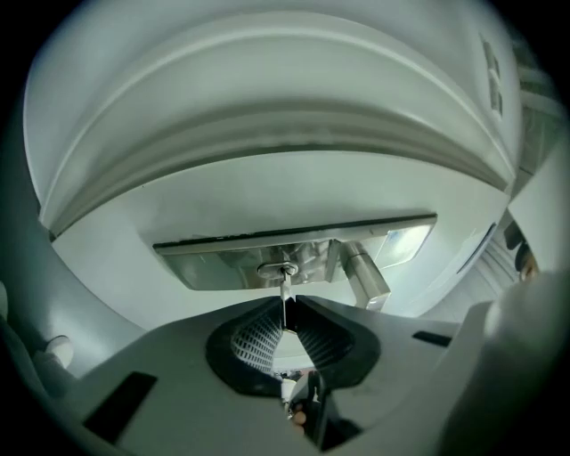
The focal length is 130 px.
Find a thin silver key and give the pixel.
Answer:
[285,290]

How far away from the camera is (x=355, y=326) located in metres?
0.053

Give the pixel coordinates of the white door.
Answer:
[268,115]

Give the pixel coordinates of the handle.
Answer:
(365,273)

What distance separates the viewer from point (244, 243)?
12.8 cm

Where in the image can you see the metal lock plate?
(223, 258)
